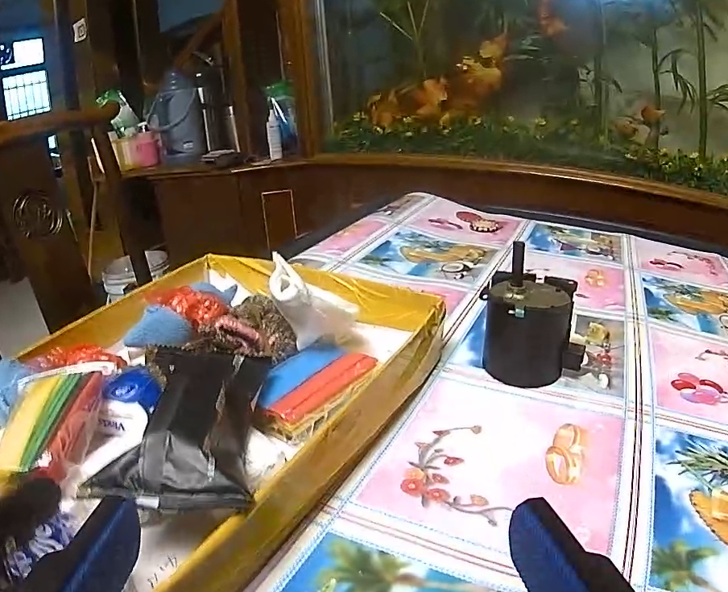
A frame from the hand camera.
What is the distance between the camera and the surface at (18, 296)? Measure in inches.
106.4 in
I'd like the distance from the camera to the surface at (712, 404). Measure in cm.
27.9 cm
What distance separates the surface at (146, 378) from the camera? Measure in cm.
27.2 cm
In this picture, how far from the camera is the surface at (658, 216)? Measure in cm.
116.4 cm
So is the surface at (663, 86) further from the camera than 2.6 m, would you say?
nope
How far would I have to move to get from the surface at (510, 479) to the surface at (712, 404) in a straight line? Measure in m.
0.176 m
